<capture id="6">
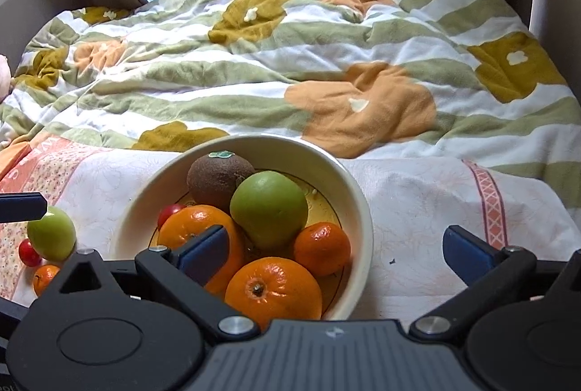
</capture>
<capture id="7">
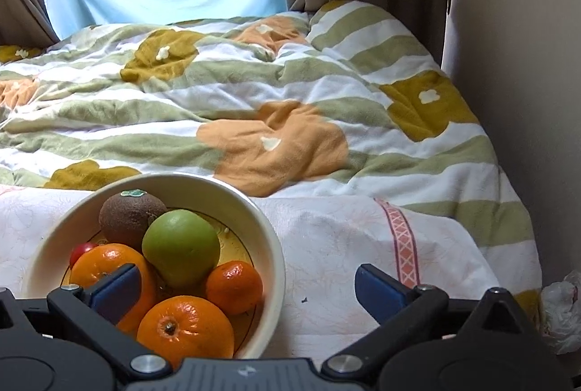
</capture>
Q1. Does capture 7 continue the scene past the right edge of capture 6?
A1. yes

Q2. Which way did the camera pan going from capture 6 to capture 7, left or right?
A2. right

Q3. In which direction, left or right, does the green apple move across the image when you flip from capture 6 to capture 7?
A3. left

